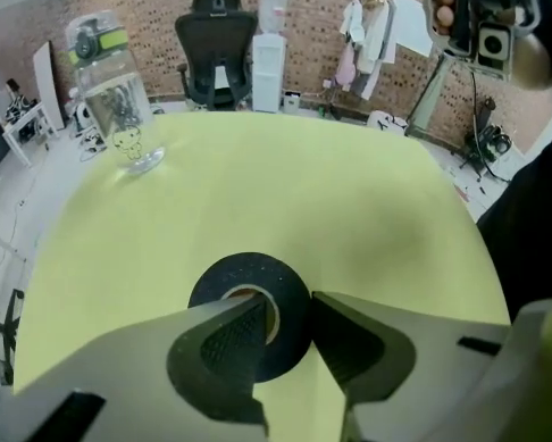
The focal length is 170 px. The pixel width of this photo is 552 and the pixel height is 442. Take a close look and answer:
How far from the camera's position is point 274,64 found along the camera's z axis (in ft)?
4.427

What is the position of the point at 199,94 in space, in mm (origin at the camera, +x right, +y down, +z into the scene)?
(-577, -916, 1019)

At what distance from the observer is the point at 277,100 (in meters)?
1.687

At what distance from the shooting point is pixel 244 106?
180.1cm

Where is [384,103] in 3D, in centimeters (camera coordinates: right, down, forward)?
(140.0, -150.4, 168.6)

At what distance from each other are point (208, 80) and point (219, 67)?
0.124m

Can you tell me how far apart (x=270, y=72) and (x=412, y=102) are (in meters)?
1.878

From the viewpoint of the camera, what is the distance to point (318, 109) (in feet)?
6.350

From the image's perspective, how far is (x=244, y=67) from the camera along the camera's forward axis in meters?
0.992

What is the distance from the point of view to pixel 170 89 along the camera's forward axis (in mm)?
1834

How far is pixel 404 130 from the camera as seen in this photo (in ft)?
4.959

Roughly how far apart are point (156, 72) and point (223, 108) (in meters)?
1.748

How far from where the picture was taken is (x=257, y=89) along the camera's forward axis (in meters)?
1.593

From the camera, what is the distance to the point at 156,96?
188.5 cm

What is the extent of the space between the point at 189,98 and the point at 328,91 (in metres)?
1.638

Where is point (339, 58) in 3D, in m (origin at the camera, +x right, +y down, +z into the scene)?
(0.701, -1.840, 1.388)
